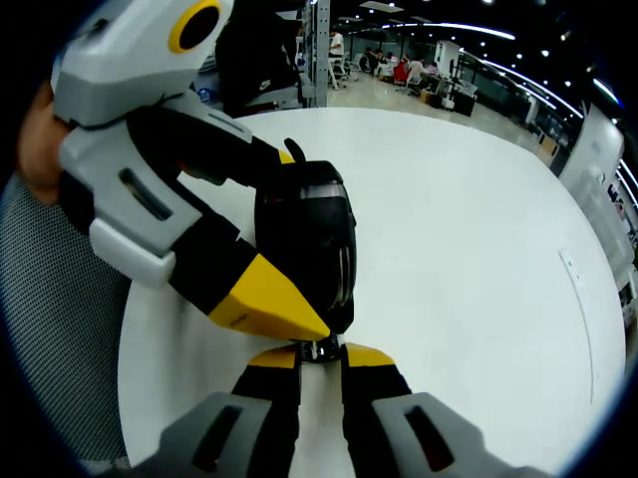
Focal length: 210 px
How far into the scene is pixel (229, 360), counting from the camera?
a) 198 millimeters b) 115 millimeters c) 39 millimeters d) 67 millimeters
b) 115 millimeters
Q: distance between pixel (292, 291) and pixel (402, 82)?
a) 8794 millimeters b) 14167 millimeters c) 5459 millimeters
c) 5459 millimeters
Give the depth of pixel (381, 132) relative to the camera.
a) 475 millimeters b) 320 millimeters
b) 320 millimeters
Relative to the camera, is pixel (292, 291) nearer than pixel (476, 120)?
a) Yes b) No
a) Yes
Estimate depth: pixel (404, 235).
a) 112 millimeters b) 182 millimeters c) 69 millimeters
b) 182 millimeters
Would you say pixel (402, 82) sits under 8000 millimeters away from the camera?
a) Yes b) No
a) Yes
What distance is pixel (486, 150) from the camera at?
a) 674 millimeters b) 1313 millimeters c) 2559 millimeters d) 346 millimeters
d) 346 millimeters
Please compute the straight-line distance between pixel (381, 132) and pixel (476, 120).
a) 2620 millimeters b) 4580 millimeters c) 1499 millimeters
b) 4580 millimeters
